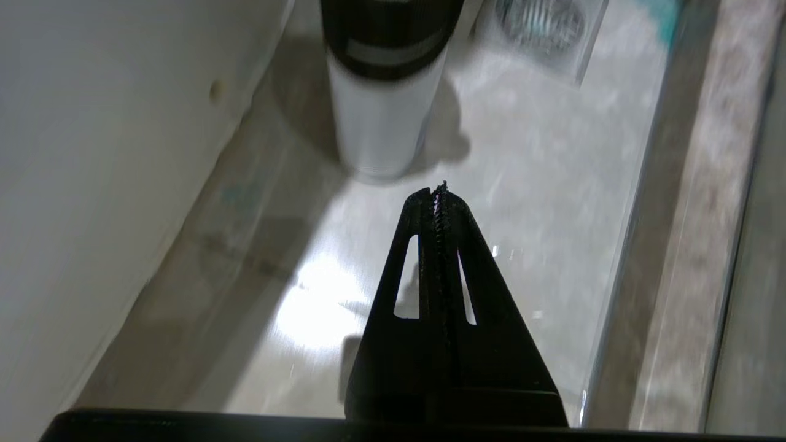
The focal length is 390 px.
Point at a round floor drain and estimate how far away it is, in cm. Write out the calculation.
Pixel: (541, 23)
Edge pixels: (501, 27), (583, 27)
Apparent span = 583 − 501 = 82 px
Actual span ≈ 7.8 cm
Distance = focal length × actual span ÷ apparent span = 390 × 7.8 ÷ 82 = 37.1 cm
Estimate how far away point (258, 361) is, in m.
0.274
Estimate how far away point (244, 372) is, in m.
0.272
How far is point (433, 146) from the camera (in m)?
0.323
